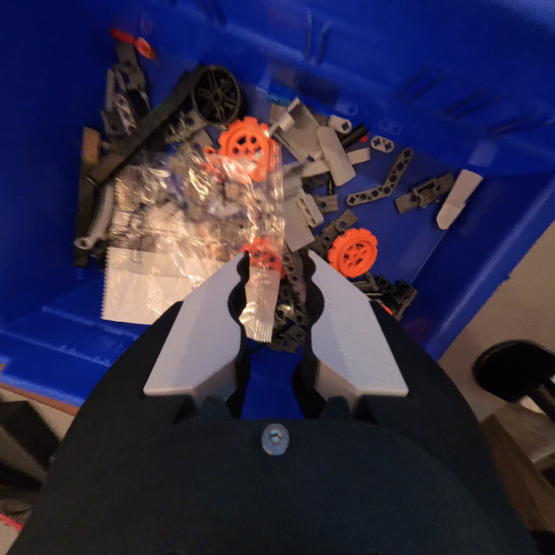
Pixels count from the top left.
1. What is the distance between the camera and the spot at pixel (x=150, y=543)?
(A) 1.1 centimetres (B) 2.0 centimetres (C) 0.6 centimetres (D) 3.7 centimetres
D
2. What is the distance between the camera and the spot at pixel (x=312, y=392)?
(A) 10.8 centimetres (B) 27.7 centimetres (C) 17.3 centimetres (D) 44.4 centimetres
C
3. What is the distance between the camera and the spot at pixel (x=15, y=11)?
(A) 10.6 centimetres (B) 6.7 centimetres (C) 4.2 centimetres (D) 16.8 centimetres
A
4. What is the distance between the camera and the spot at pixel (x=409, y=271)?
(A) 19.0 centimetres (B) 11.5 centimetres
A
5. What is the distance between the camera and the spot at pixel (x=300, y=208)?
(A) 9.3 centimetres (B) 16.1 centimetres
B
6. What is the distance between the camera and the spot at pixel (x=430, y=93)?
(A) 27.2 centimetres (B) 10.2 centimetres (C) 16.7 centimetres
B
